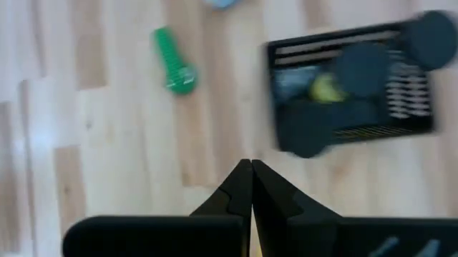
Input: I need the width of the black round disc near 361,64. Use cm. Leave out the unit.
Output: 4.2
Input: Give me the range from the camera to the black round disc near 361,64. Use cm. Leave out the unit.
Output: 18.2
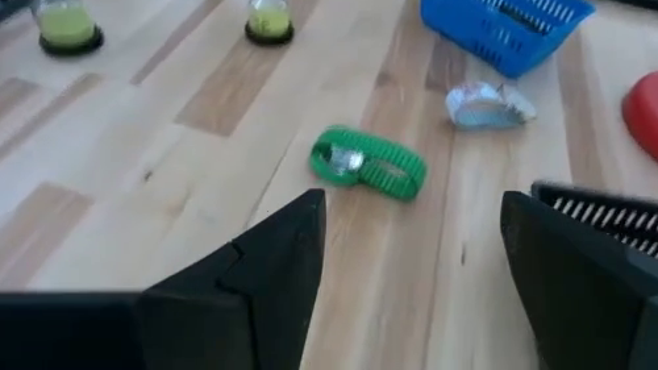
Input: Give me the range from the camera to the green watch. Use cm. Leave out the unit.
Output: 29.7
